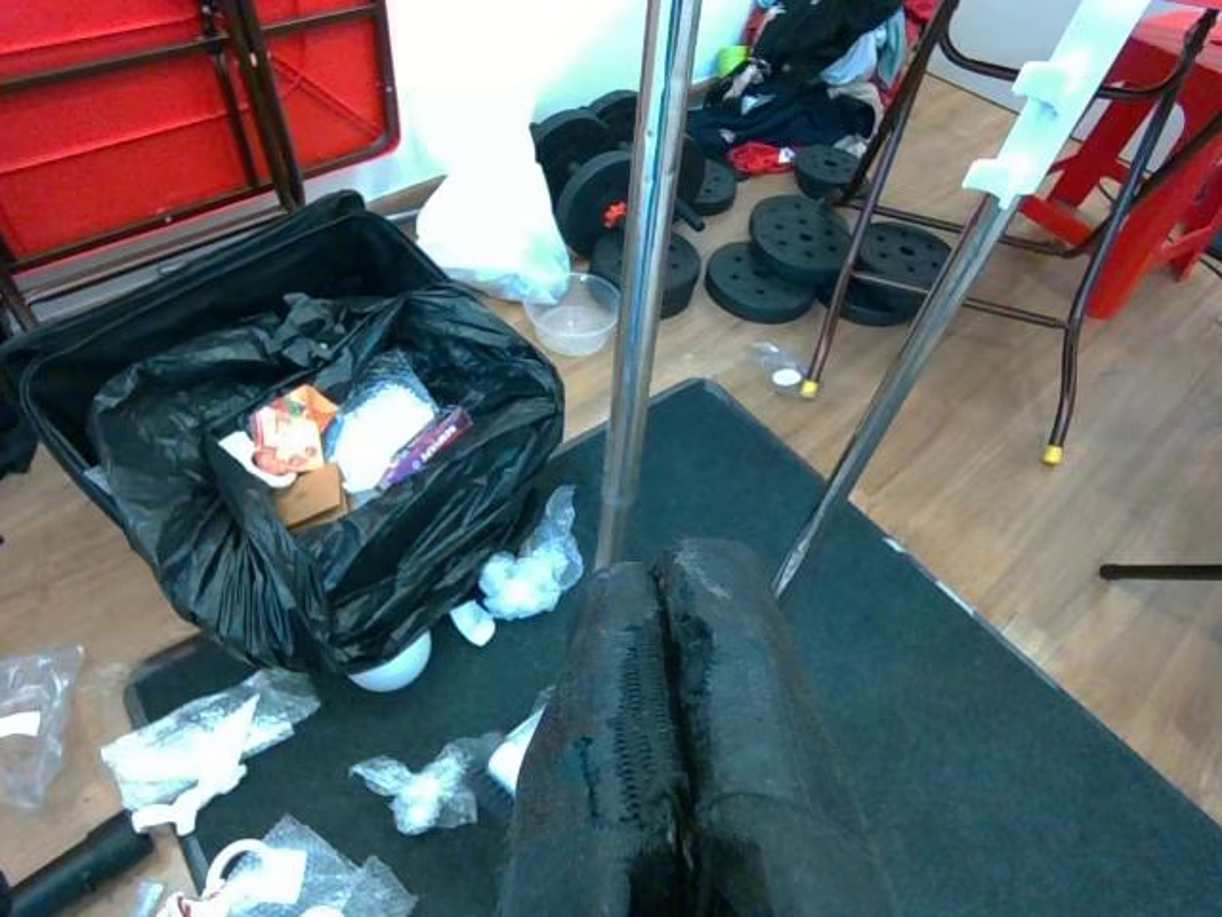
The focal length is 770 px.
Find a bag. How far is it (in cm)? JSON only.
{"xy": [184, 354], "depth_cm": 89.0}
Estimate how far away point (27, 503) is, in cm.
102.1
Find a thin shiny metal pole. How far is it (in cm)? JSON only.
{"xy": [990, 218], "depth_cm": 42.6}
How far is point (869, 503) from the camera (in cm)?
122.1
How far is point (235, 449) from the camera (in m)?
0.91
